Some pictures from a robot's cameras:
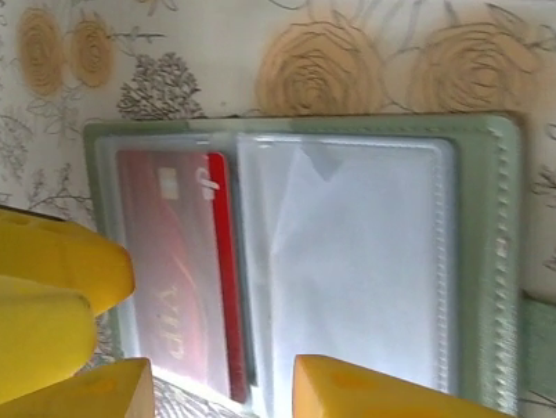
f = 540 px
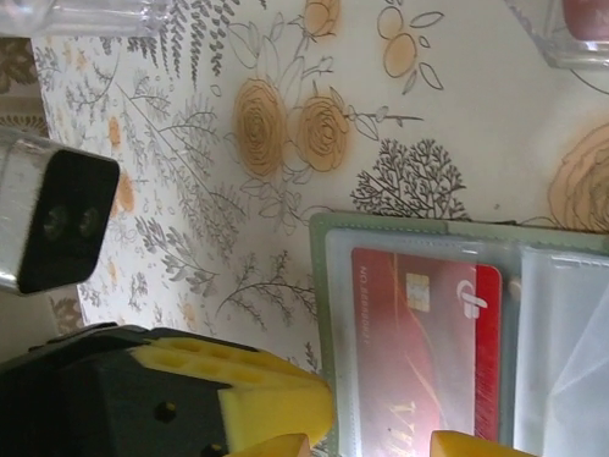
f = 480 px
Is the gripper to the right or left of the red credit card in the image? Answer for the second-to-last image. right
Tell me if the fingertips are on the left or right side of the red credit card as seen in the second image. left
